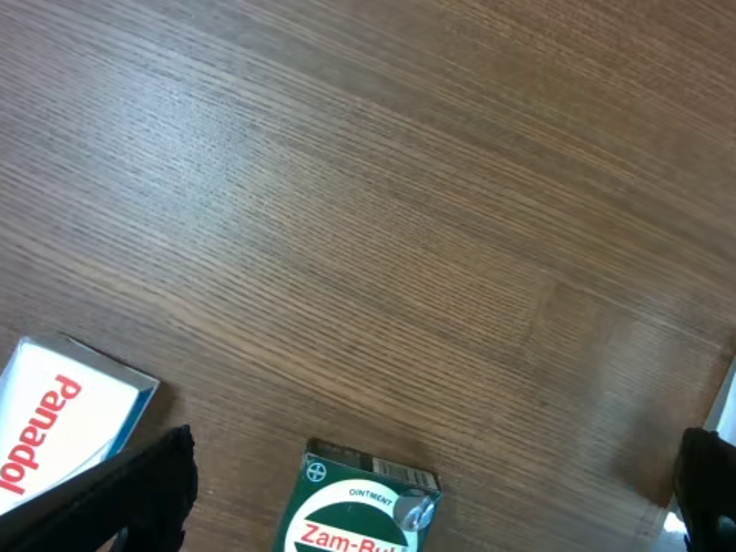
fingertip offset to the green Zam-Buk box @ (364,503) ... Left by 3.1 centimeters / down by 10.6 centimeters / forward by 7.5 centimeters.
